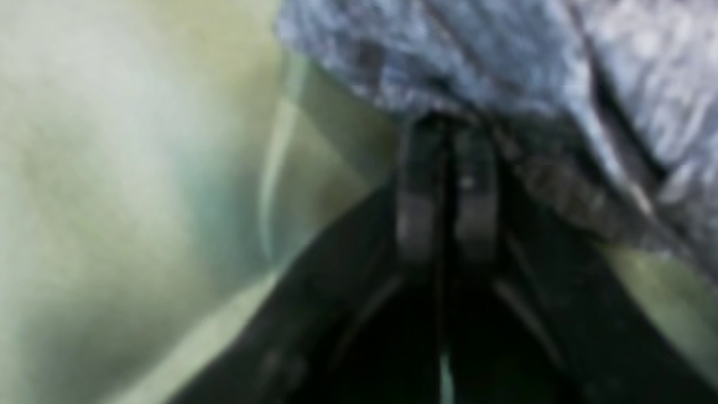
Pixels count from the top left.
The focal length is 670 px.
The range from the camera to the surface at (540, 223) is 8.8 centimetres.
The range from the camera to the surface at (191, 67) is 12.2 centimetres.
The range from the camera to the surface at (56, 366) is 14.0 centimetres.
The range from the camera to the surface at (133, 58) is 12.4 centimetres.
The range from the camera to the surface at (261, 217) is 12.4 centimetres.
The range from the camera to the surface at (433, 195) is 9.0 centimetres.
